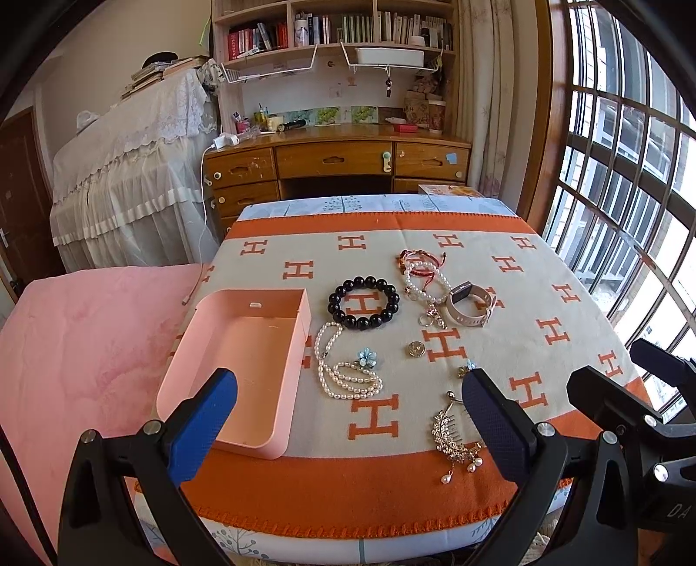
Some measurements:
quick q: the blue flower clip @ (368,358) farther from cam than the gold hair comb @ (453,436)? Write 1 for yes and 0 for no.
1
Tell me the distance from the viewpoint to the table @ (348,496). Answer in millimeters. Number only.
177
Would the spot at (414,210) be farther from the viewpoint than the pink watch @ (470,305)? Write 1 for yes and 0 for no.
1
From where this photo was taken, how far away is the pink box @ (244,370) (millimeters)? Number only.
271
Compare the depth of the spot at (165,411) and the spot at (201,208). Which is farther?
spot at (201,208)
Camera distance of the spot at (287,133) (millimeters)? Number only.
1118
